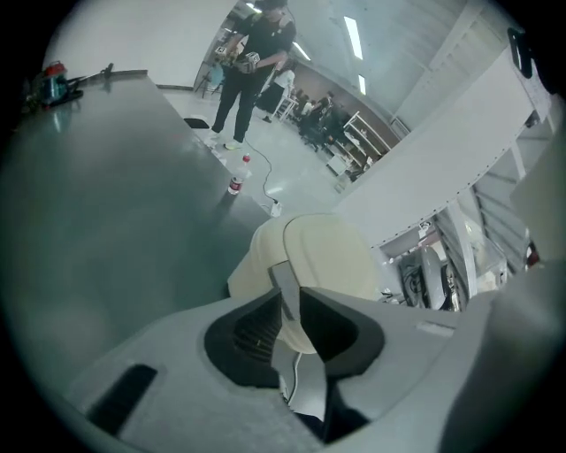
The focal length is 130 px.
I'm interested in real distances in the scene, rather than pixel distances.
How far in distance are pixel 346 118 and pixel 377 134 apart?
1.153m

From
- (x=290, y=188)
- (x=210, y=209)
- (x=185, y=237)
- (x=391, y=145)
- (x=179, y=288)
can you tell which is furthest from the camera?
(x=391, y=145)

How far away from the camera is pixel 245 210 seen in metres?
0.650

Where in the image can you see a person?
(257, 54)

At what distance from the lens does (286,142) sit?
102.39 inches

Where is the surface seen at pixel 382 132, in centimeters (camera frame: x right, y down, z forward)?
(321.6, -308.5, 331.7)

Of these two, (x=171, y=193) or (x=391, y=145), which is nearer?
(x=171, y=193)

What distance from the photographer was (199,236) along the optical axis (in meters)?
0.458

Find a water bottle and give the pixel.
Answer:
(236, 185)

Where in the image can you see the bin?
(323, 252)

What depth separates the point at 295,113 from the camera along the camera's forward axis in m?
3.369

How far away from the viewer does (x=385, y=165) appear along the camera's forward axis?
1.095 feet

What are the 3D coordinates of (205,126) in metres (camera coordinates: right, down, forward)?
(-0.682, -0.842, 0.892)

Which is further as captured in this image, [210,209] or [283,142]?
[283,142]

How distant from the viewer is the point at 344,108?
3424 mm

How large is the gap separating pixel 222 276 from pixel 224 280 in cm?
1.4

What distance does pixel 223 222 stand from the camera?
1.786 ft

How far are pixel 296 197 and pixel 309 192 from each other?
38.5 centimetres

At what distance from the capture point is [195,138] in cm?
71.2

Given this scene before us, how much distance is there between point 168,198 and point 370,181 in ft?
2.493
